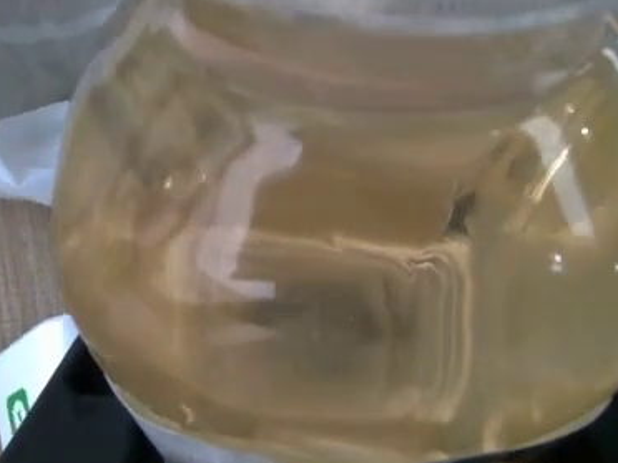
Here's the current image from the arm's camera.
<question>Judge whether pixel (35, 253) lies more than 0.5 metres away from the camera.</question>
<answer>nope</answer>
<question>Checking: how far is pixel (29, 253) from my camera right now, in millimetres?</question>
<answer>207 millimetres</answer>
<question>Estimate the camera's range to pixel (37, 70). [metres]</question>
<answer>0.256 metres</answer>
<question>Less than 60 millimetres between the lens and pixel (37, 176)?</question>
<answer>nope</answer>
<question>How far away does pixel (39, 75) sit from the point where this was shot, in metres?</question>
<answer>0.256 metres</answer>
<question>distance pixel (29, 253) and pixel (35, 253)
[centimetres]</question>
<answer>0.3 centimetres</answer>
